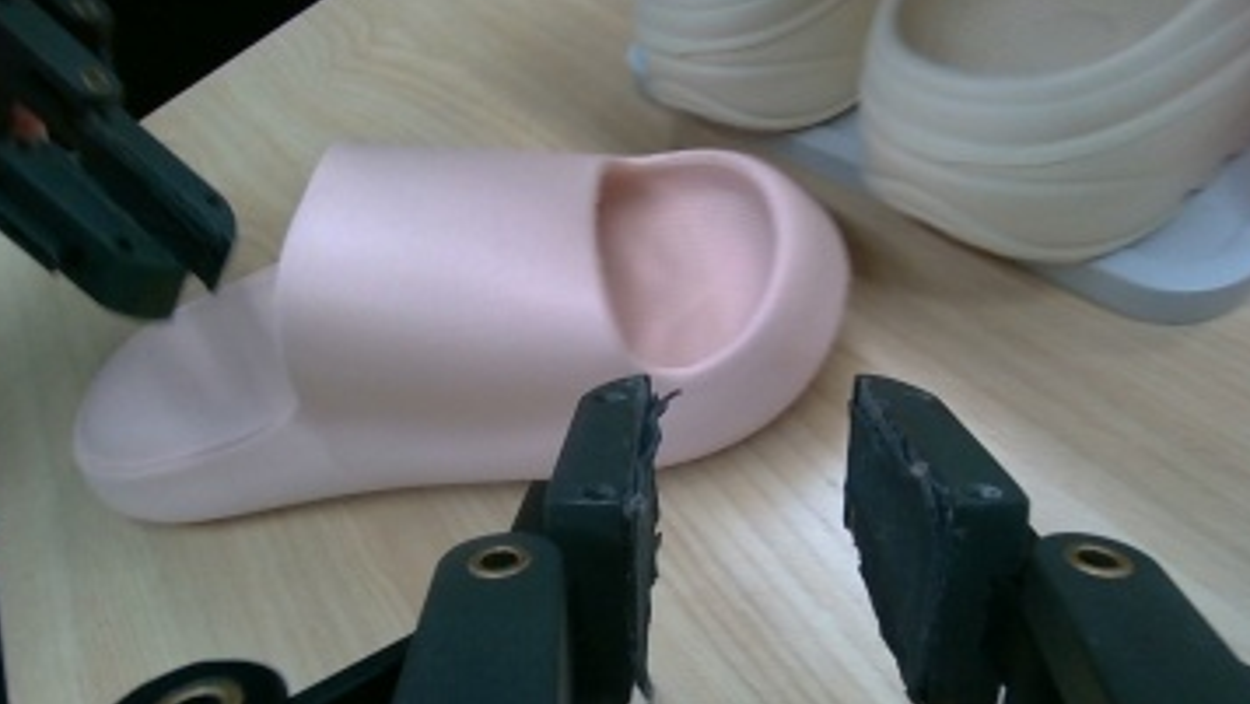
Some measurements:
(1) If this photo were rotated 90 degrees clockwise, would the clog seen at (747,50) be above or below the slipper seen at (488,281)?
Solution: Below
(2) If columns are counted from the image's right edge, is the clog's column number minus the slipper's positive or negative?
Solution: Negative
